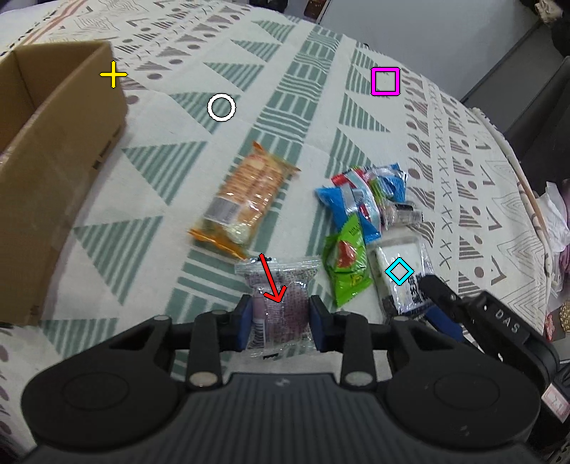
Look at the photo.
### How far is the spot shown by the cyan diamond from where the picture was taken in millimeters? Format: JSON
{"result_mm": 205}

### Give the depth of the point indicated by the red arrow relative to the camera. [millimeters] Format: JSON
{"result_mm": 136}

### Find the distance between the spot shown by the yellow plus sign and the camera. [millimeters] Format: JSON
{"result_mm": 135}

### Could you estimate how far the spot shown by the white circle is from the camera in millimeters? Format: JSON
{"result_mm": 242}

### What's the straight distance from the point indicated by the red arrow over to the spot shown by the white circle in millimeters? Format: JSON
{"result_mm": 205}

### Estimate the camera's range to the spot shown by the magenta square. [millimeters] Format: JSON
{"result_mm": 346}

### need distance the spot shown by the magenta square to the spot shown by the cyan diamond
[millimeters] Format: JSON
{"result_mm": 318}

